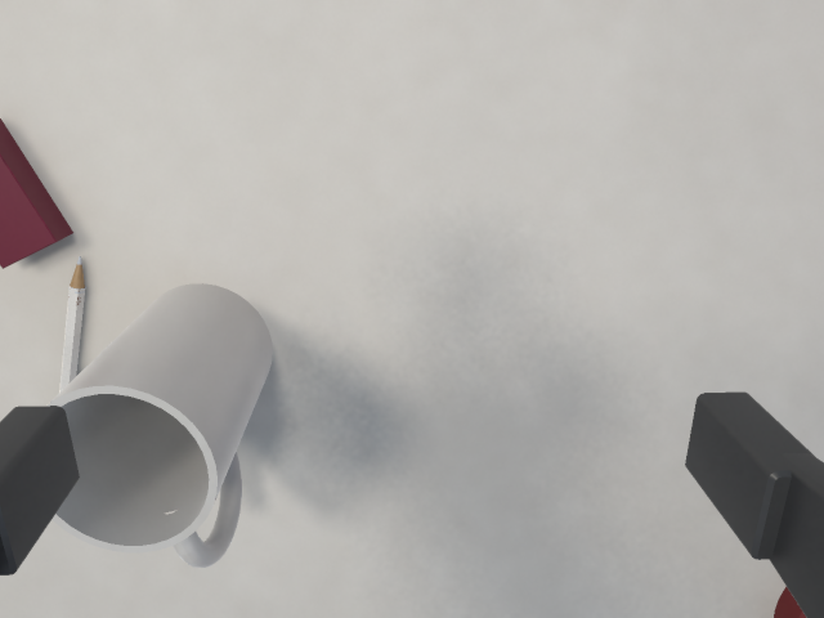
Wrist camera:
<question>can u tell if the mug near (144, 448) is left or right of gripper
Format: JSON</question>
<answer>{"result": "left"}</answer>
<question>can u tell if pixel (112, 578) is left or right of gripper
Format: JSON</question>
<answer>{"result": "left"}</answer>
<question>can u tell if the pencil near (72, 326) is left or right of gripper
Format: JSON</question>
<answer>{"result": "left"}</answer>
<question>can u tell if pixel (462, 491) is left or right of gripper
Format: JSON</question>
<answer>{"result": "right"}</answer>
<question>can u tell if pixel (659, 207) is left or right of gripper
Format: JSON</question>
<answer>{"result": "right"}</answer>
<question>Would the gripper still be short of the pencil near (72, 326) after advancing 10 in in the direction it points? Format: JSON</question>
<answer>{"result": false}</answer>
